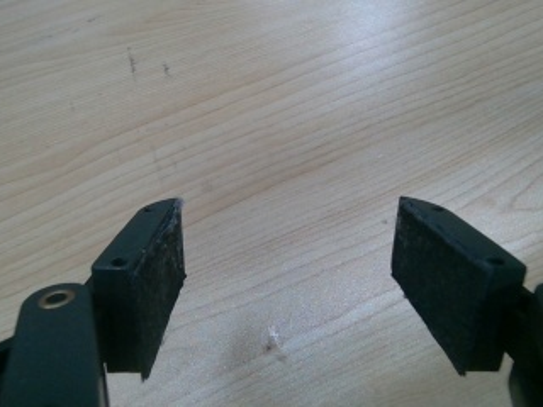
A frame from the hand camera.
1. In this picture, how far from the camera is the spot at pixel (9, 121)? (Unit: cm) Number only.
22.5
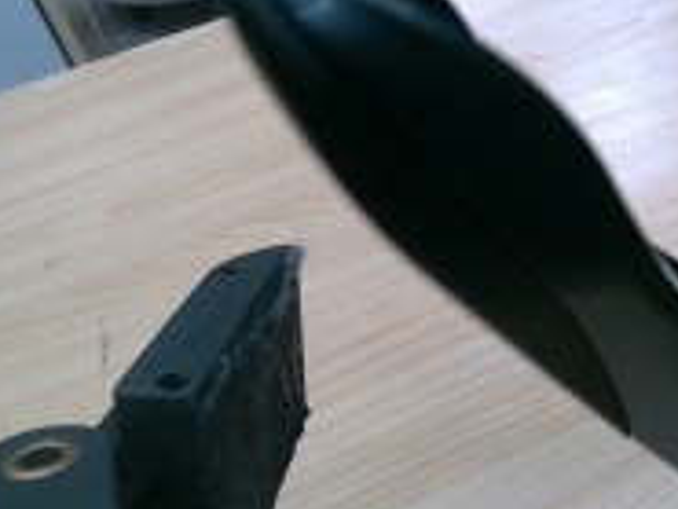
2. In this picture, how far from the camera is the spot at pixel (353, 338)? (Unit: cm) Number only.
33.4
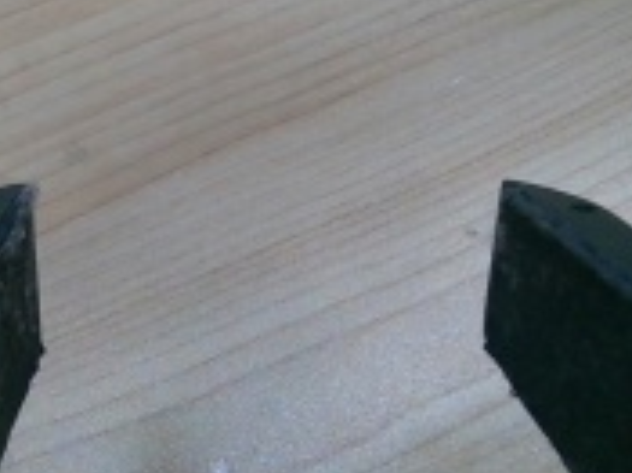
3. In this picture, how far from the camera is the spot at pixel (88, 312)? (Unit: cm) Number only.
15.3
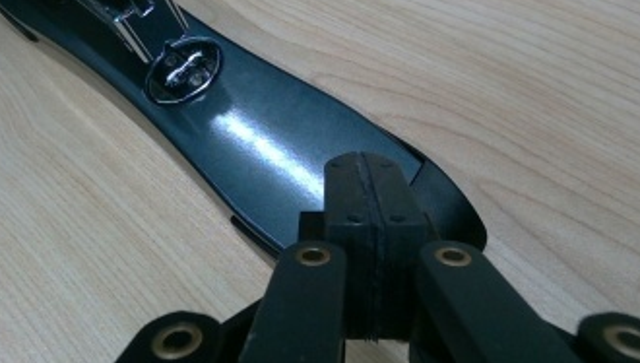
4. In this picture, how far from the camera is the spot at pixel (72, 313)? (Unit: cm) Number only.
12.9
